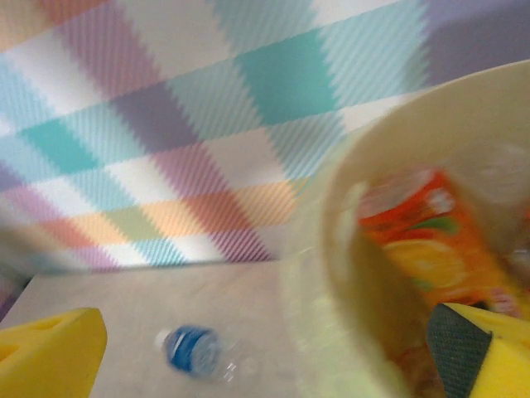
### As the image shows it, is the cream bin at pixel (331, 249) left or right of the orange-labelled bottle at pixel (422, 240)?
Left

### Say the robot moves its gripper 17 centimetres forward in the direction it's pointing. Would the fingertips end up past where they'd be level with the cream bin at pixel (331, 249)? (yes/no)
Yes

